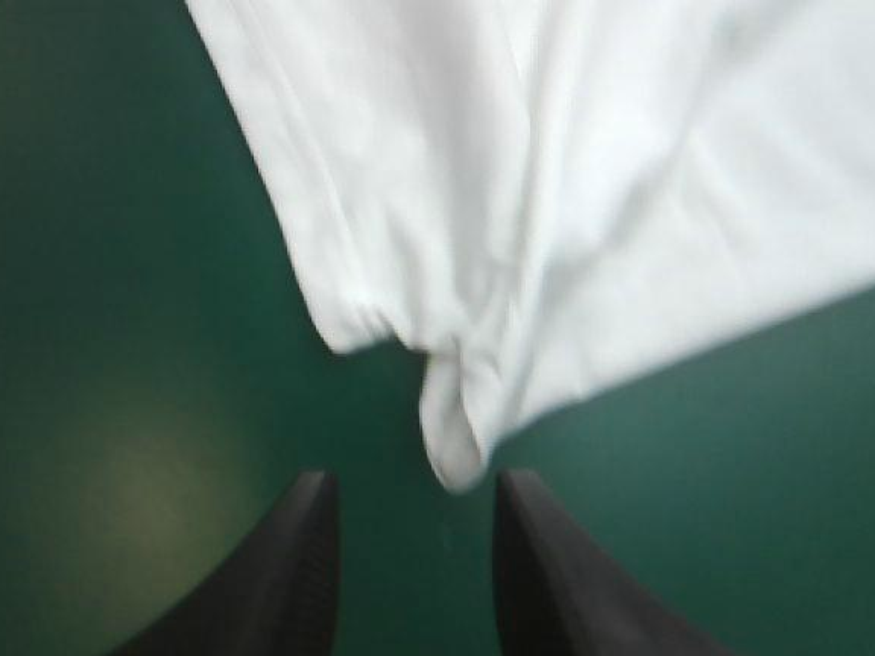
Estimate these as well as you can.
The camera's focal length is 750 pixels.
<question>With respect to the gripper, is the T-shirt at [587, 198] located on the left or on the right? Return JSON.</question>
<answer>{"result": "right"}</answer>
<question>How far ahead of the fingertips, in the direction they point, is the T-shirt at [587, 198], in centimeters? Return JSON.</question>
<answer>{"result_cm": 15.0}</answer>
